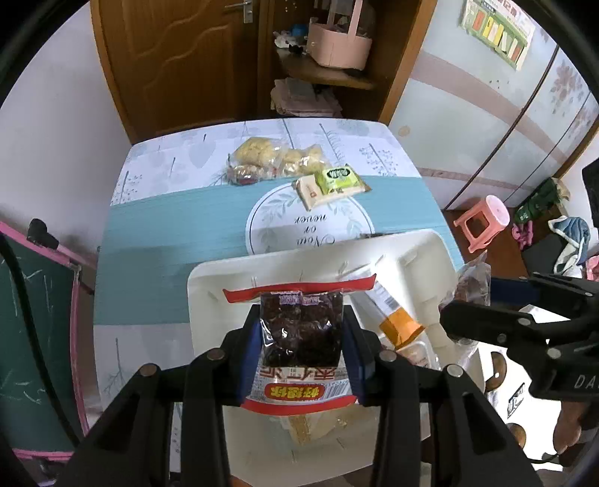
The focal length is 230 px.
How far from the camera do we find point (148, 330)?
261 mm

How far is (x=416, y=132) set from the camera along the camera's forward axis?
72.1cm

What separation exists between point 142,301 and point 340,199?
14.14 inches

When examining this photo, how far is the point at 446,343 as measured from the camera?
0.264 m

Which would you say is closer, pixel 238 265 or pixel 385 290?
pixel 238 265

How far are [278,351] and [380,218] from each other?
1.090 ft

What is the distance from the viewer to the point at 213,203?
0.358 meters

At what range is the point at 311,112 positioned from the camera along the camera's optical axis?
0.843 meters

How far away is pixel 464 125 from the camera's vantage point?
665mm

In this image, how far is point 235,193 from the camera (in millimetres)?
370

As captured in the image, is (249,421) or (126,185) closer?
(249,421)

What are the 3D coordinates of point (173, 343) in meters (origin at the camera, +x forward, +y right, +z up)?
(0.259, -0.166, -0.120)

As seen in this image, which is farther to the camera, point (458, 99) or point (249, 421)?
point (458, 99)

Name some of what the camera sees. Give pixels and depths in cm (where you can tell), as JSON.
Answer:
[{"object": "pink stool", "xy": [483, 221]}, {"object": "orange-and-white packet", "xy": [397, 318], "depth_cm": 25.8}, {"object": "white tray", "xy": [232, 274], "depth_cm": 24.7}]

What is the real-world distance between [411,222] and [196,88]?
1.263m

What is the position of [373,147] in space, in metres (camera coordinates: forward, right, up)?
(0.468, 0.173, 0.243)

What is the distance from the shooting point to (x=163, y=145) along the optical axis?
1.361ft

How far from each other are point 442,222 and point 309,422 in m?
0.418
